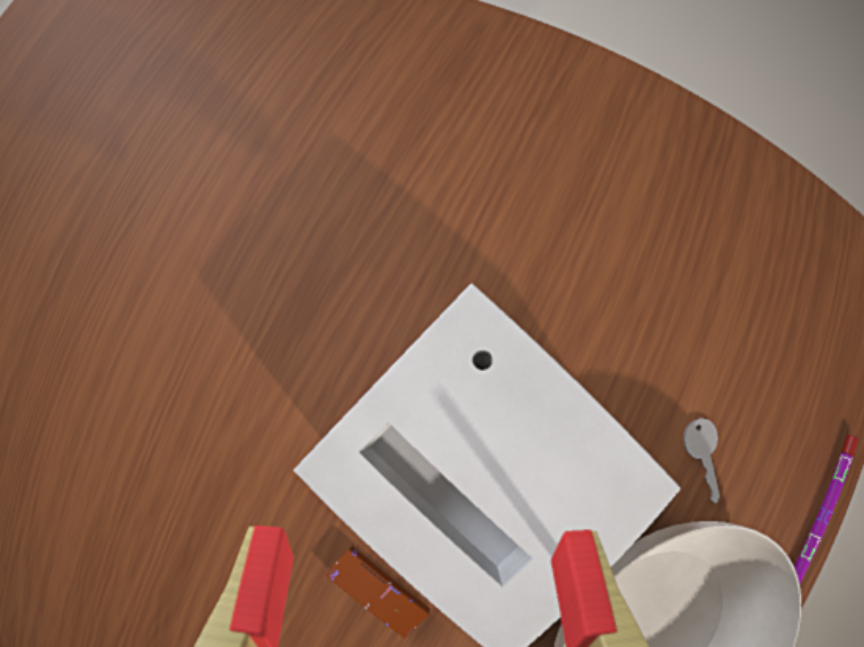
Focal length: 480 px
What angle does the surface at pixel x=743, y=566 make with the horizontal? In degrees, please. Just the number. 50
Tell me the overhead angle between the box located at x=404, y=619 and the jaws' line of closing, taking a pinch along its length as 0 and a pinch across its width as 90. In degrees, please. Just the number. 39
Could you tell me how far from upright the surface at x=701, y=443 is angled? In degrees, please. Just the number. 90
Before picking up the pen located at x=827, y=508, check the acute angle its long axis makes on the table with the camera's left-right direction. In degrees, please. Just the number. 63
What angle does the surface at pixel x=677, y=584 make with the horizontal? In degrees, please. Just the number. 0
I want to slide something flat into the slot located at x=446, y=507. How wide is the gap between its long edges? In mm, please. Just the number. 18
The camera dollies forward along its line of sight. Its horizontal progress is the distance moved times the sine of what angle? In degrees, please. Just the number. 10
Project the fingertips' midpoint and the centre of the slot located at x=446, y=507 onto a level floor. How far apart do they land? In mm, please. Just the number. 6
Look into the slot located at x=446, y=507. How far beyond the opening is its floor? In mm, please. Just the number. 29
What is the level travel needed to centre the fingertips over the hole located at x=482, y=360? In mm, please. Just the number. 65
